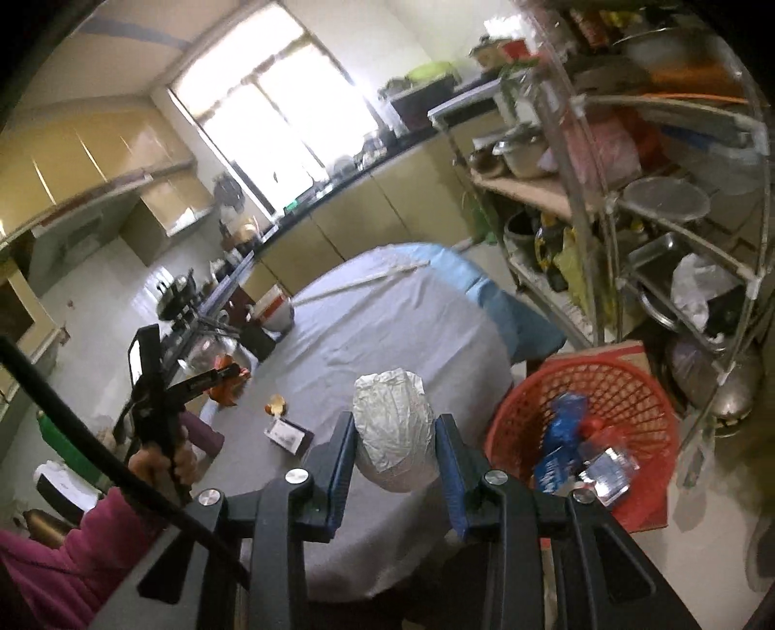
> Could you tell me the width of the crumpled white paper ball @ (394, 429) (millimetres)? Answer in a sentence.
The true width of the crumpled white paper ball @ (394, 429) is 30mm.
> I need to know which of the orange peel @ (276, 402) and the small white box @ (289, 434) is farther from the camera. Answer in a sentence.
Of the orange peel @ (276, 402) and the small white box @ (289, 434), the one sitting further away is the orange peel.
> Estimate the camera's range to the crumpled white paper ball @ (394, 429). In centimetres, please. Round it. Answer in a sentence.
From where the picture was taken, the crumpled white paper ball @ (394, 429) is about 11cm away.
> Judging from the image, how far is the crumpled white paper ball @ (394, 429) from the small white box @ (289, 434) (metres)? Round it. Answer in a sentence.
The direct distance between the crumpled white paper ball @ (394, 429) and the small white box @ (289, 434) works out to 0.40m.
